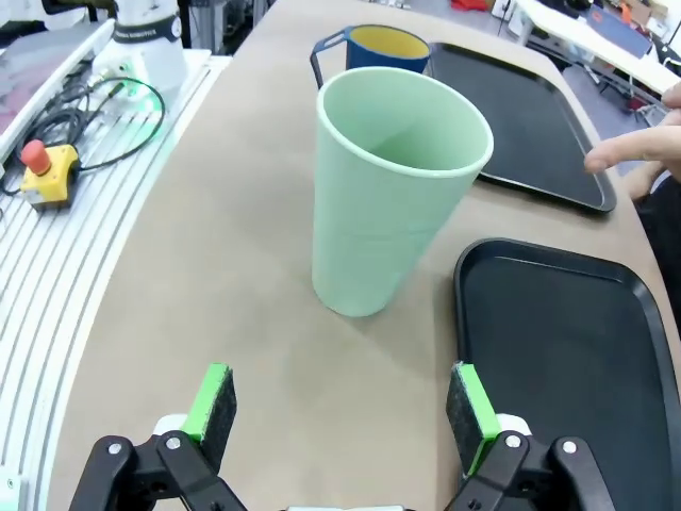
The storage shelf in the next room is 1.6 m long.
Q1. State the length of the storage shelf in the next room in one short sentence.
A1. The storage shelf is 1.6 m long.

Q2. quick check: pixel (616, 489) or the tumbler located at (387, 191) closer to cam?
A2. tumbler located at (387, 191)

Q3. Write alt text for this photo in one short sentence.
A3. A robot gripper faces a pale green cup on a tan table, with black trays to the right.

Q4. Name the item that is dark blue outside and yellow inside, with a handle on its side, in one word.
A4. Mug

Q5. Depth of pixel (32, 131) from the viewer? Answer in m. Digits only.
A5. 0.505

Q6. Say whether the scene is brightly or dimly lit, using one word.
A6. Brightly

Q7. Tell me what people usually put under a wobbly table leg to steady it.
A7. A folded piece of paper

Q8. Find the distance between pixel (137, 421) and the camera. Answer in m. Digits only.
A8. 0.219

